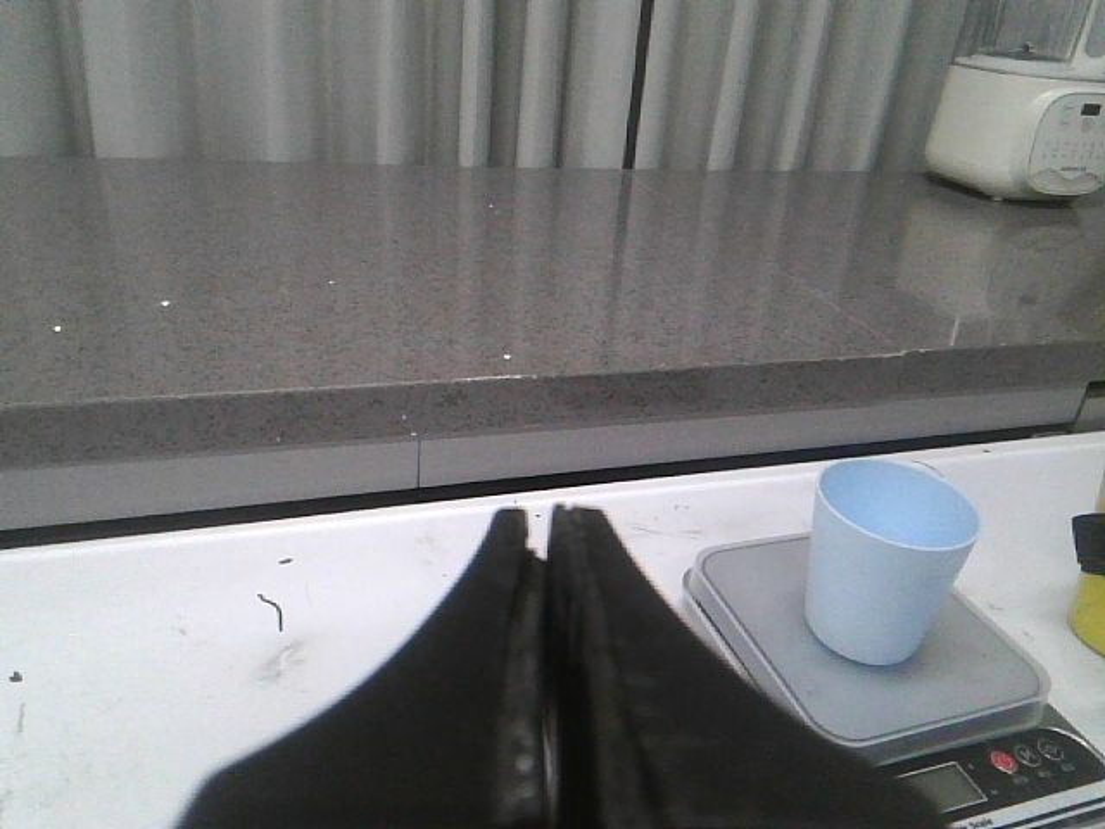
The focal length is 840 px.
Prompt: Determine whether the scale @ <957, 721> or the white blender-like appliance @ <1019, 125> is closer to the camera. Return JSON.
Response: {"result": "scale"}

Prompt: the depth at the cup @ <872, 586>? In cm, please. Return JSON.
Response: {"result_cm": 39.9}

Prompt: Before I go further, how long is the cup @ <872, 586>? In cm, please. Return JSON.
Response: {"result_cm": 10.2}

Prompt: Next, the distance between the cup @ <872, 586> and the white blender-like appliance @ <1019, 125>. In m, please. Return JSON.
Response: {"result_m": 0.966}

